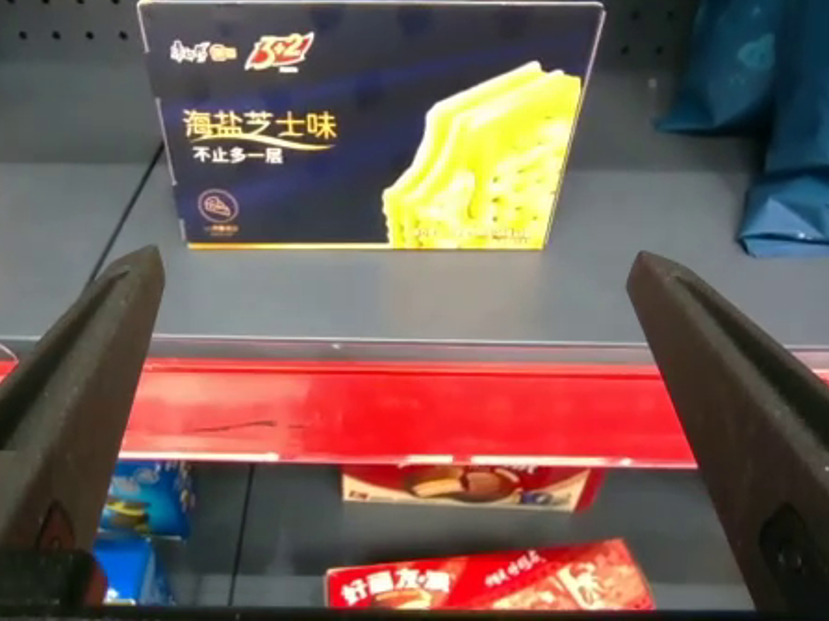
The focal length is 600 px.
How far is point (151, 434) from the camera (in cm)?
23.9
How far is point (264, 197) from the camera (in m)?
0.26
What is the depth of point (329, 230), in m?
0.27
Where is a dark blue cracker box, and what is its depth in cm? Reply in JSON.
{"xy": [369, 121], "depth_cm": 23.9}
